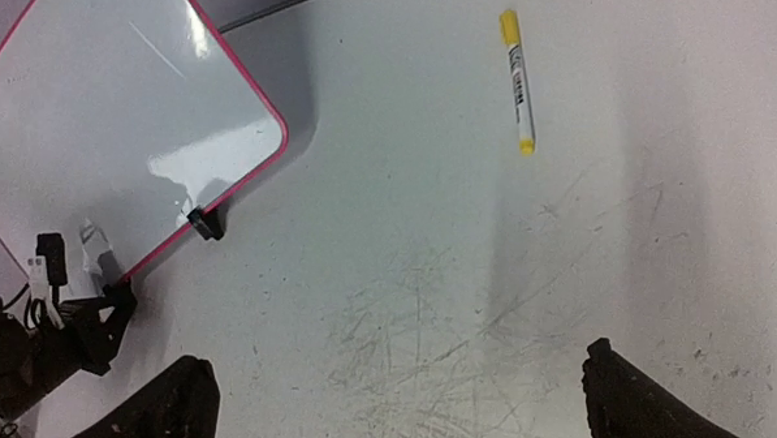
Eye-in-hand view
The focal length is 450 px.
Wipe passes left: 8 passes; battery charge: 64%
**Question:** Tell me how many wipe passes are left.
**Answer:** There are 8 wipe passes left.

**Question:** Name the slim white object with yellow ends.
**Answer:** A marker pen

**Question:** Which one's closer to the fingers, the yellow marker at (518, 81) or the whiteboard at (120, 95)? Tell me briefly.
**Answer:** It would be the yellow marker.

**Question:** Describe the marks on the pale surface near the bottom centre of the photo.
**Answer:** Thin, crisscrossing scratches

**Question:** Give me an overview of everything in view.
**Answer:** A pale, scratched surface is seen from above, with a white and yellow marker lying near the top right. A glossy pale board with a pink edge sits at the upper left, with a black clip on its edge and a black device with cables beside it. Two dark gripper fingers show at the bottom of the photo.

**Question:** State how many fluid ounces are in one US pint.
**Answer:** 16 fluid ounces

